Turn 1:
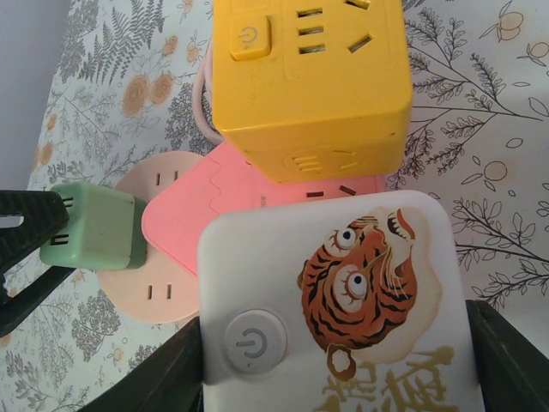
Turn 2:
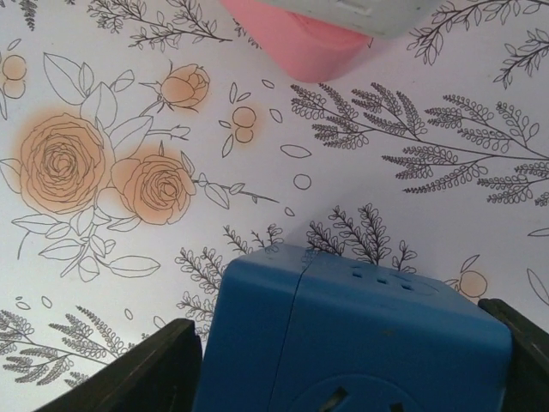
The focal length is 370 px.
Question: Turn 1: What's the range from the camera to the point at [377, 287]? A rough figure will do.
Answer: Somewhere near 75 mm.

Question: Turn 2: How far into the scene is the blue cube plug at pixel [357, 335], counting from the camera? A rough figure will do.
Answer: Depth: 71 mm.

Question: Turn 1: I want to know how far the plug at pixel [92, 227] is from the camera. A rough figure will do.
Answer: 186 mm, roughly.

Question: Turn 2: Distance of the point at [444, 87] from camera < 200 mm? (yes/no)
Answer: Yes

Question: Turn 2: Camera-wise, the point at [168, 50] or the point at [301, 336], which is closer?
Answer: The point at [301, 336] is closer to the camera.

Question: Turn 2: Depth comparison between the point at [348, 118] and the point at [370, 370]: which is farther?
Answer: The point at [348, 118] sits farther back.

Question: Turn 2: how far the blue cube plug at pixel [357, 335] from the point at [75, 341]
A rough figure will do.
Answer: About 124 mm apart.

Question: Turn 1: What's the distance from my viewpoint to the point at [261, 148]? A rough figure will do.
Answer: 121 mm, roughly.

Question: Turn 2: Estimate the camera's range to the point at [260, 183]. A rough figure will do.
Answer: 136 mm, roughly.

